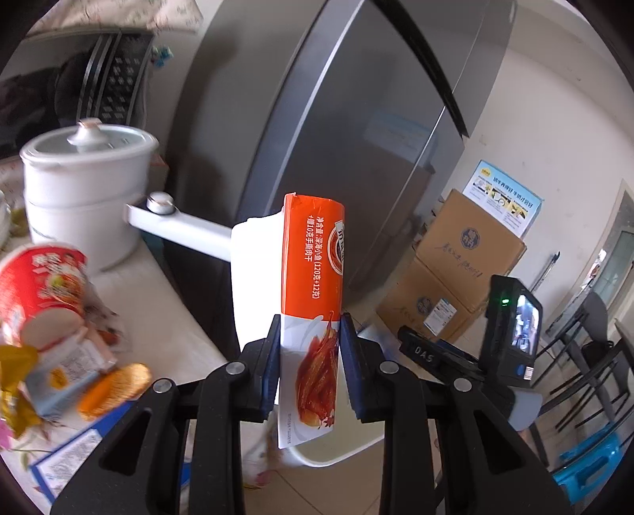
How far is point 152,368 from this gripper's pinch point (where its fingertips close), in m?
0.208

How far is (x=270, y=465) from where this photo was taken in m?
0.252

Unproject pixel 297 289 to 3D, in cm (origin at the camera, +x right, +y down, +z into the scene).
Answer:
(-0.6, 1.2, 10.2)

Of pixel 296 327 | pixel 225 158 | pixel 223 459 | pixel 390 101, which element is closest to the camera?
pixel 223 459

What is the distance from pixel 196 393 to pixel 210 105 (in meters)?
0.550

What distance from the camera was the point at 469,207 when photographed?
2.271 feet

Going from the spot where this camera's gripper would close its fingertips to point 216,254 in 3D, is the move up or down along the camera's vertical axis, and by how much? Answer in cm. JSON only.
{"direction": "up", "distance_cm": 4.4}

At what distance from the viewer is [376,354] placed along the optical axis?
3.42 inches

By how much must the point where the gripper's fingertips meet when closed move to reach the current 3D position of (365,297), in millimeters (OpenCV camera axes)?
(237, 121, 923)

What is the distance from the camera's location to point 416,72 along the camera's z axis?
1.030 feet

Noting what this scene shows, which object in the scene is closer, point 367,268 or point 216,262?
point 216,262

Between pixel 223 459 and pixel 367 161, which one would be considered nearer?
pixel 223 459

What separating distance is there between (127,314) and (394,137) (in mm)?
531

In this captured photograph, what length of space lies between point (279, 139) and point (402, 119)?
26.2 cm

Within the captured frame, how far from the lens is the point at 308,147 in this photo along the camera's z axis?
29.6 cm

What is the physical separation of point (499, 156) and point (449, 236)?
1.806 metres

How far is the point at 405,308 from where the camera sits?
0.898m

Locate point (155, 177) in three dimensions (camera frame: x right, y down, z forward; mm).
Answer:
(-446, -241, 560)

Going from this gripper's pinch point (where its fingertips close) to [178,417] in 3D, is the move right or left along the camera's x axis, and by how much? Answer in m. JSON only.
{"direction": "left", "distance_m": 0.042}

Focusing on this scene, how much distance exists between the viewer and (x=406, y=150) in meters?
0.476

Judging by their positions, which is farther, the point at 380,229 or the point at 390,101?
the point at 380,229

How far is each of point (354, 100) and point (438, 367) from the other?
1.109ft

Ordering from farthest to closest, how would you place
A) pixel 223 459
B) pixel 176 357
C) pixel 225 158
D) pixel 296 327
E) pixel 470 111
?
pixel 470 111, pixel 225 158, pixel 176 357, pixel 296 327, pixel 223 459

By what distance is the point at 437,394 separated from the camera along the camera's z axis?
0.065 m

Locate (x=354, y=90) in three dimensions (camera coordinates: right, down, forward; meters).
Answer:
(0.058, -0.236, 0.273)

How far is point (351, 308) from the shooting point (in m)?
0.966

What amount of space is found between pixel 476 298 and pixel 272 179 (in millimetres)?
743
